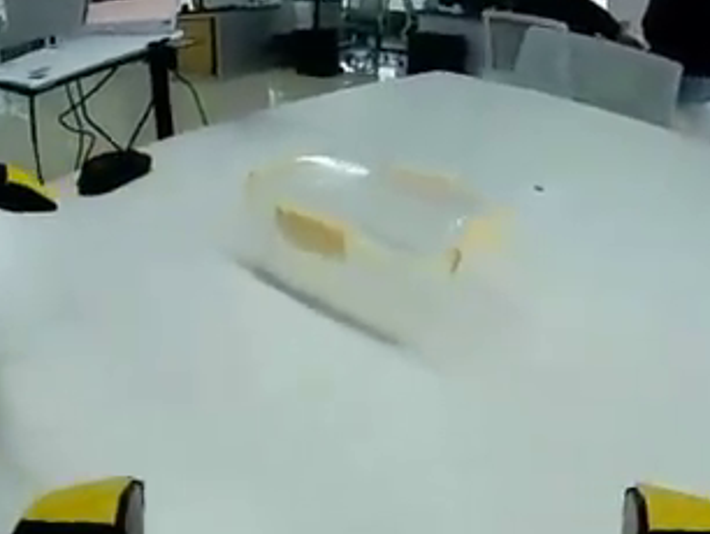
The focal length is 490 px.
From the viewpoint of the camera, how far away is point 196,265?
0.390 meters

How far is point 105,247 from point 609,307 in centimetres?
43.9

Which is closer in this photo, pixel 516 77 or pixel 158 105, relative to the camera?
pixel 158 105

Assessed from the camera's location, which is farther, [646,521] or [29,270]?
[29,270]

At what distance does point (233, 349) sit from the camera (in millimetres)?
307

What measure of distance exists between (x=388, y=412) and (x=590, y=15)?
7.365ft

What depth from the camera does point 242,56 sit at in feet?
15.028

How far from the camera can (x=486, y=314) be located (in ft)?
1.116

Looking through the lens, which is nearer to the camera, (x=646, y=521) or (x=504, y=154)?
(x=646, y=521)

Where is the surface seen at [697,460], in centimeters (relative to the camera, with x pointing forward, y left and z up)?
(21.8, -19.8, -11.5)

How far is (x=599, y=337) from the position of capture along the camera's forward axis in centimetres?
31.6

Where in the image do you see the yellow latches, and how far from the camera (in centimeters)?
(312, 235), 32.3 centimeters

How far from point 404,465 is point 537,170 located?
1.531 feet

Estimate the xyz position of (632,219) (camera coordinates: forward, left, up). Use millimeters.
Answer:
(477, -305, 51)

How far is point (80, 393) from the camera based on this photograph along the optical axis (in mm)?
265

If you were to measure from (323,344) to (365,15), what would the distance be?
17.134 feet

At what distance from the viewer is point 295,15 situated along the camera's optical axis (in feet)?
15.591

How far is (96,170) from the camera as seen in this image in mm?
514
